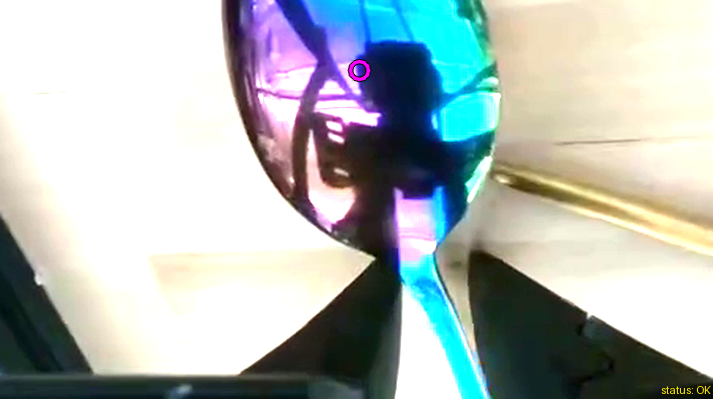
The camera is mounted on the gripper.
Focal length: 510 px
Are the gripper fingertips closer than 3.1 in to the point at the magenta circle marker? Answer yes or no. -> yes
